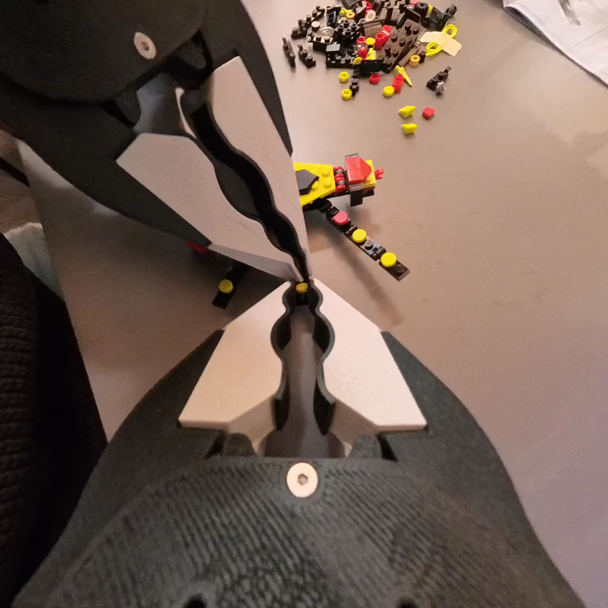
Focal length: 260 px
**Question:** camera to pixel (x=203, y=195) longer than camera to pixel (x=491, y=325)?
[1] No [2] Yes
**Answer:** 1

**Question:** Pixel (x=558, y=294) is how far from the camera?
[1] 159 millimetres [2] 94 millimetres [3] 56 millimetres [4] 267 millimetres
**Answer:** 1

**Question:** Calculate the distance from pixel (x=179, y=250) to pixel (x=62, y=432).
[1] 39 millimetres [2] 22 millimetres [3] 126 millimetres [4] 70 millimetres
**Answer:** 3

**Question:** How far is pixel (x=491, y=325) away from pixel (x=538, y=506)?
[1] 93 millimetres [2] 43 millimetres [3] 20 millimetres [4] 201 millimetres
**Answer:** 1

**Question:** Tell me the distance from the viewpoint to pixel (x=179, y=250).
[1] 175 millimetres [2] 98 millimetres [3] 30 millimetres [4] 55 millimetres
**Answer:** 1

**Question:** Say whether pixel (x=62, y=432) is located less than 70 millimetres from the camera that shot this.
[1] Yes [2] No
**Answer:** 2

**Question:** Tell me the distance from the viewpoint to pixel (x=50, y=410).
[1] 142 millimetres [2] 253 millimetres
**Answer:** 1

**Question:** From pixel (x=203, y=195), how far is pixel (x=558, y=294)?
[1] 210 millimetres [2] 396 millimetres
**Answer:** 1

